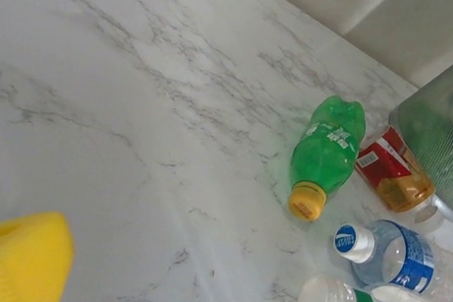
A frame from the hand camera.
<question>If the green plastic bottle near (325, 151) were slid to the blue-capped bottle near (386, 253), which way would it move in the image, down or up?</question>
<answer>down</answer>
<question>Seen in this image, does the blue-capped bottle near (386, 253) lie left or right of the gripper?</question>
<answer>right</answer>
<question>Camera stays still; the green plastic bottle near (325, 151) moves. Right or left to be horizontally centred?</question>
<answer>left</answer>
